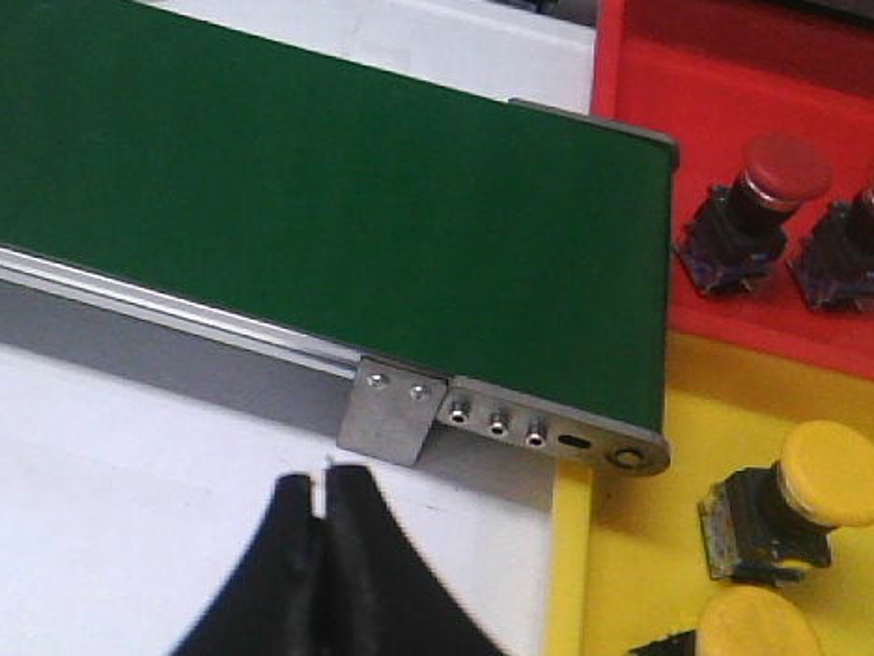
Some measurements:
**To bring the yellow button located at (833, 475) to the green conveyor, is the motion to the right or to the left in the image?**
Left

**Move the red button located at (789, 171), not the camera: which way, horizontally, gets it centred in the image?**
Left

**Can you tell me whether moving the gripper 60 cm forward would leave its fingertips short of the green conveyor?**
No

